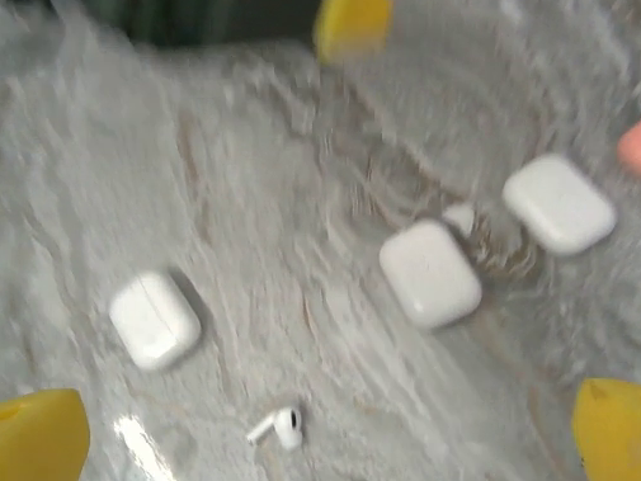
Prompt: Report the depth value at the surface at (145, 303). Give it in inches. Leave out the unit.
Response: 11.8

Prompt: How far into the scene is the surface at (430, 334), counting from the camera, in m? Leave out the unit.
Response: 0.282

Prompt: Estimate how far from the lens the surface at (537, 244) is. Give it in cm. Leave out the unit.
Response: 29.0

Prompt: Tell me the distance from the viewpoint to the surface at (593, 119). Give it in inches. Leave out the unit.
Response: 12.4

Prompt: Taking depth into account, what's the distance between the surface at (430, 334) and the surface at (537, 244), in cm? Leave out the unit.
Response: 8.3

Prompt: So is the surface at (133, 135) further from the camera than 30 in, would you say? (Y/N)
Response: N.

